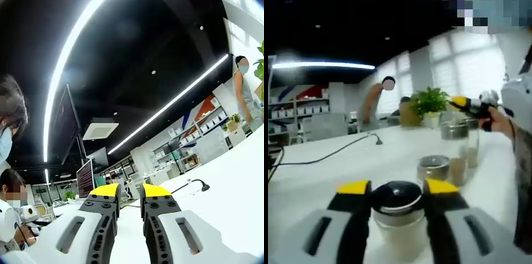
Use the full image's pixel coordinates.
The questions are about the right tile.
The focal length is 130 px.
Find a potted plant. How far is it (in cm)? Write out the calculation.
Location: (429, 105)
Endpoints: (418, 115), (448, 96)
Apparent span = sqrt((448 - 418)^2 + (115 - 96)^2) = 36 px
Actual span: about 32.8 cm
Distance = focal length * actual span / apparent span = 130 * 32.8 / 36 = 118.4 cm
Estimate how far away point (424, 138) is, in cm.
71.6
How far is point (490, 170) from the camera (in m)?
0.238
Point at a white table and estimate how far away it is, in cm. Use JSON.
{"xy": [338, 168], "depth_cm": 36.2}
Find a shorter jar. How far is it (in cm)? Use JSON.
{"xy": [432, 168], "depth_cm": 14.0}
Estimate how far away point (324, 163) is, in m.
0.403
